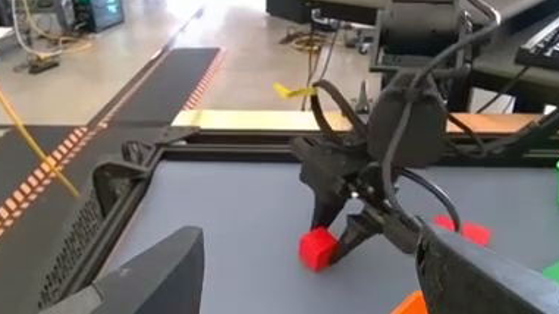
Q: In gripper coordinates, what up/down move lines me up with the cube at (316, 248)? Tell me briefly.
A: Move the gripper 191 mm down.
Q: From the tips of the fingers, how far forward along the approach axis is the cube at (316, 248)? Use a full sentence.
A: The approach depth from the fingertips to the cube at (316, 248) is about 345 mm.
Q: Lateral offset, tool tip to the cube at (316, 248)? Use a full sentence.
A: Taken left-right from the claw, the cube at (316, 248) is located 42 mm right.
